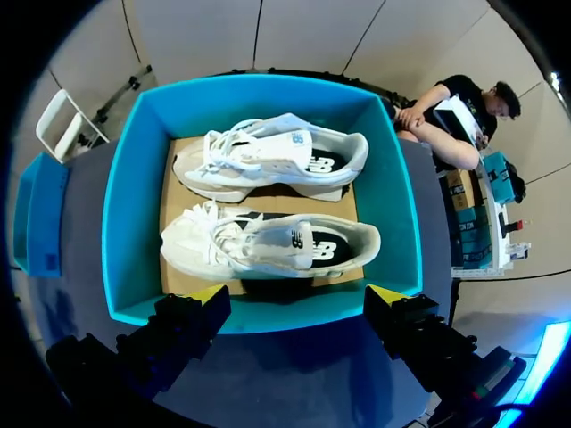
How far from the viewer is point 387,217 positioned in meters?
0.250

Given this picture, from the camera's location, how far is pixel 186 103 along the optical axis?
20.6 centimetres

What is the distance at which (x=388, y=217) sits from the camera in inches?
9.73

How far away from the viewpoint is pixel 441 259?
0.378 m

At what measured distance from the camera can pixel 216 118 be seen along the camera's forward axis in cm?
25.9

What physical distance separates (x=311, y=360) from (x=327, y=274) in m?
0.199

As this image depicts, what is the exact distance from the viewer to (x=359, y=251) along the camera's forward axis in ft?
0.766

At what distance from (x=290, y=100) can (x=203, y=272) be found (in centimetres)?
27.2

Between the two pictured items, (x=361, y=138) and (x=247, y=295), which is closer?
(x=361, y=138)

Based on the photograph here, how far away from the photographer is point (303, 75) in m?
1.362

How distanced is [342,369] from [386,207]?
318 millimetres

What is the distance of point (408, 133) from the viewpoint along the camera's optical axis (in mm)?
728

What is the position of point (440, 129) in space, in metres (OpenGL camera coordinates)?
(0.681, 0.429, -0.630)

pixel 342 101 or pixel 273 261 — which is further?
pixel 342 101

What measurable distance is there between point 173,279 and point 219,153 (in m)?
0.211

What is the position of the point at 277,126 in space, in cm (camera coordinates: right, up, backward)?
(-2.7, 12.2, -22.4)

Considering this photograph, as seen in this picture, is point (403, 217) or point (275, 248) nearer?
point (275, 248)

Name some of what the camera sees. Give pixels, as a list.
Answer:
- shoebox [135,204]
